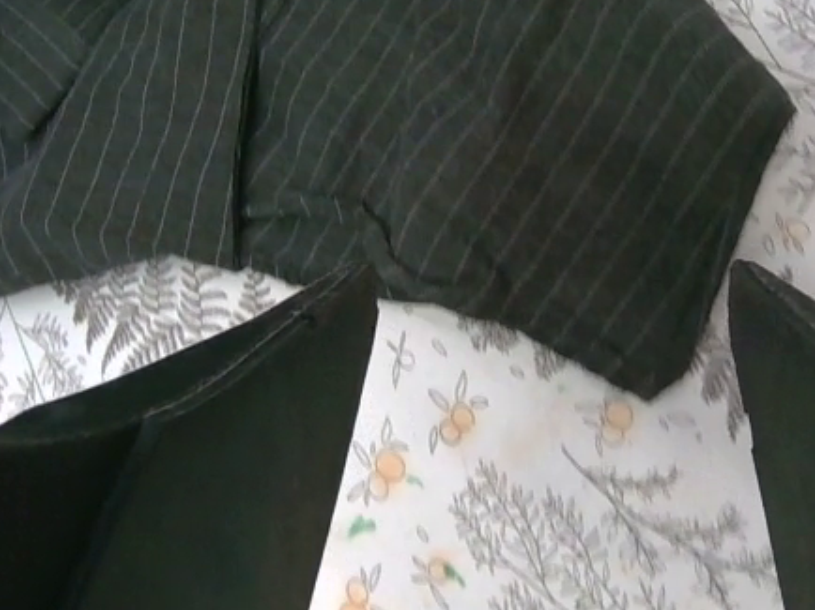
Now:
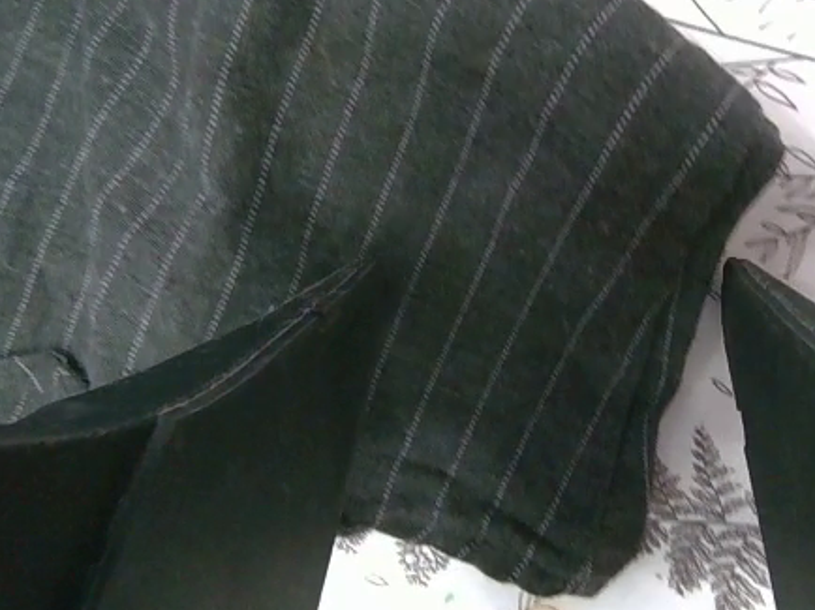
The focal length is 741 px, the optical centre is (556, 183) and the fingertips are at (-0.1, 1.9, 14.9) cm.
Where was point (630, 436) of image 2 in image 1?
[689, 312]
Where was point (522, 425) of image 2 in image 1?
[628, 288]
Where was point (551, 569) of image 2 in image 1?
[629, 374]
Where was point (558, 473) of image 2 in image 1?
[643, 321]
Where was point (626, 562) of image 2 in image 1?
[675, 379]
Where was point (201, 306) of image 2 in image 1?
[469, 169]
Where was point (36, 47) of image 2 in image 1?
[380, 25]
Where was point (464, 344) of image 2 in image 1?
[601, 232]
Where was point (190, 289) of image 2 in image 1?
[467, 159]
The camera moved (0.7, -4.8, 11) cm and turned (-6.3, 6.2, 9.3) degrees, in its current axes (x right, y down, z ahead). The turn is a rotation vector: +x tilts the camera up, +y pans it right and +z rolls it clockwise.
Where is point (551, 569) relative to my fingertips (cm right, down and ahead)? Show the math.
In image 1: (629, 374)
Lens distortion: small
With the camera's turn undone = (629, 374) rotated by (6.3, -6.2, -9.3) degrees = (571, 281)
Parallax in y = 281 − 569 = -288 px
Pixels from centre = 281 − 183 = 98 px
Depth = (focal length × move down − pixels from centre × move ahead) ÷ parallax = (741 × (-4.8) − 98 × 11) ÷ (-288) = (-3556.8 − 1078) ÷ (-288) = -4634.8 ÷ (-288) = 16.1 cm
Right of the camera = (x − centre x) × depth ÷ focal length = (551 − 556) × 16.1 ÷ 741 = -0.1 cm
Down from the camera = (y − centre y) × depth ÷ focal length = (569 − 183) × 16.1 ÷ 741 = 8.4 cm
Offset = (right, down, depth) − fingertips = (-0.1, 8.4, 16.1) − (-0.1, 1.9, 14.9) = (0.0, 6.5, 1.2) cm
Between the fingers? no
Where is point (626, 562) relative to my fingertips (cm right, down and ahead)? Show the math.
In image 1: (675, 379)
Lens distortion: small
With the camera's turn undone = (675, 379) rotated by (6.3, -6.2, -9.3) degrees = (615, 278)
Parallax in y = 278 − 562 = -284 px
Pixels from centre = 278 − 183 = 95 px
Depth = (focal length × move down − pixels from centre × move ahead) ÷ parallax = (741 × (-4.8) − 95 × 11) ÷ (-284) = (-3556.8 − 1045) ÷ (-284) = -4601.8 ÷ (-284) = 16.2 cm
Right of the camera = (x − centre x) × depth ÷ focal length = (626 − 556) × 16.2 ÷ 741 = 1.5 cm
Down from the camera = (y − centre y) × depth ÷ focal length = (562 − 183) × 16.2 ÷ 741 = 8.3 cm
Offset = (right, down, depth) − fingertips = (1.5, 8.3, 16.2) − (-0.1, 1.9, 14.9) = (1.6, 6.4, 1.3) cm
Between the fingers? no
